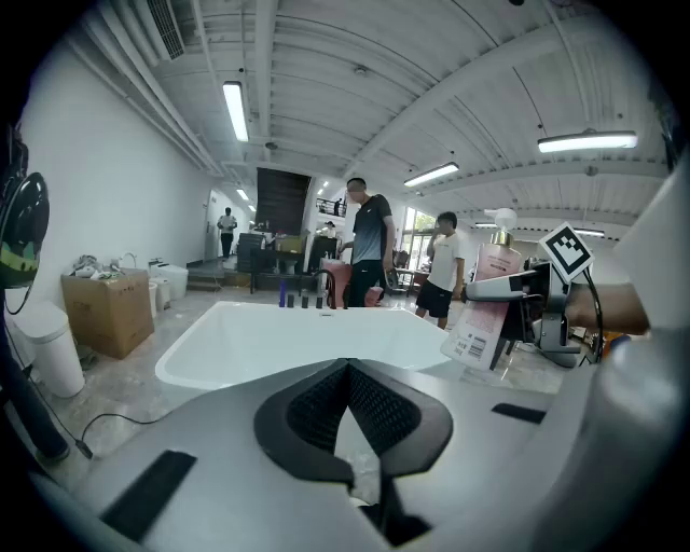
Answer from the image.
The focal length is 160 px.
(1) What's the distance from my viewpoint to the bottle seen at x=478, y=323?
Solution: 0.19 meters.
(2) Determine whether the spot at x=333, y=167 is located at a distance greater than 8 meters from the camera.
Solution: No.
(3) Verify: the bathtub seen at x=270, y=340 has smaller depth from the camera than the spot at x=410, y=166.
Solution: Yes.
(4) Which of these two is further from the camera: the spot at x=390, y=345, the spot at x=394, y=164?
Solution: The spot at x=394, y=164.
(5) What's the additional depth of the spot at x=346, y=342 compared with the spot at x=477, y=332?
Solution: 1.01 meters.
(6) the depth at the spot at x=335, y=145?
Solution: 2.54 meters.
(7) If I drew a straight line from the bathtub seen at x=270, y=340 to the spot at x=335, y=145, how long would it be?
Solution: 3.29 meters.
